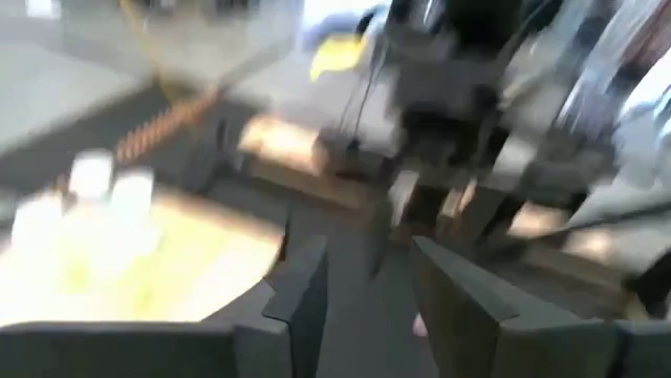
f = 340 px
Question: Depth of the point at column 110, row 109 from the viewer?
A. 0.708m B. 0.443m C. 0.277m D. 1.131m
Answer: A

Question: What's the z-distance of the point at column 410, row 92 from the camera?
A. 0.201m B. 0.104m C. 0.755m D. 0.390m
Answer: A

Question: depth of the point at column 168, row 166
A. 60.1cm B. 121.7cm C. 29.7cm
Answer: A

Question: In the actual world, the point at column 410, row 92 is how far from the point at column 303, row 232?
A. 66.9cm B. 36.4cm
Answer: B

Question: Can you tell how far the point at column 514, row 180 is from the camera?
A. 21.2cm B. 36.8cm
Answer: A

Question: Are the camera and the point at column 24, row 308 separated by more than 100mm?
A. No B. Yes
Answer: B

